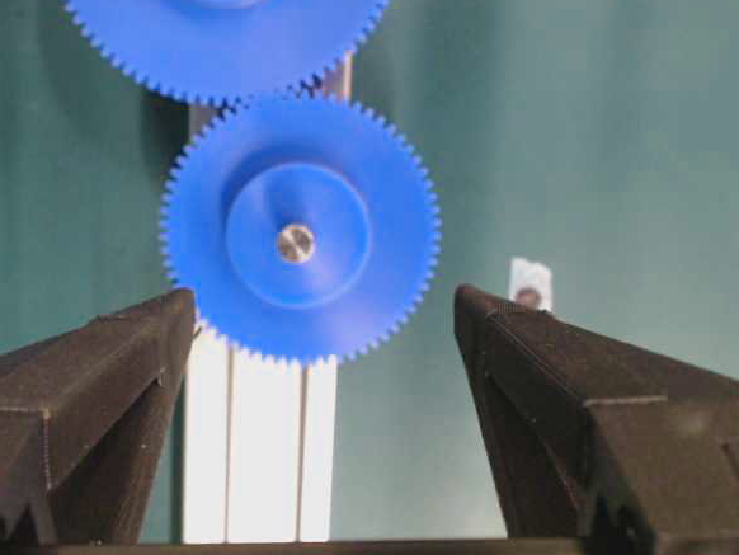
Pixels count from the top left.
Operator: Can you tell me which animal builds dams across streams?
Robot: Beavers build dams across streams.
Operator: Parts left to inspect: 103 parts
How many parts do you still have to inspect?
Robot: I still have 103 parts to inspect.
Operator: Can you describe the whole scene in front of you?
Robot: I see two blue toothed gears next to each other, one of them partly cut off at the top of the view. They sit above a pale metal bar on a green surface, and a small white piece with a dark spot is off to the right. My dark gripper fingers come in from the lower left and lower right.
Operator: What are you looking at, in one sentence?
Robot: I'm looking down at blue gears mounted over a metal bar on a green surface, with my dark gripper fingers at the sides.
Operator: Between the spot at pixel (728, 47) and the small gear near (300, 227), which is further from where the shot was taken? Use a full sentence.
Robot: Comparing the spot at pixel (728, 47) and the small gear near (300, 227), the more distant object is the spot at pixel (728, 47).
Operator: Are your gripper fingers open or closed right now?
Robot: Open
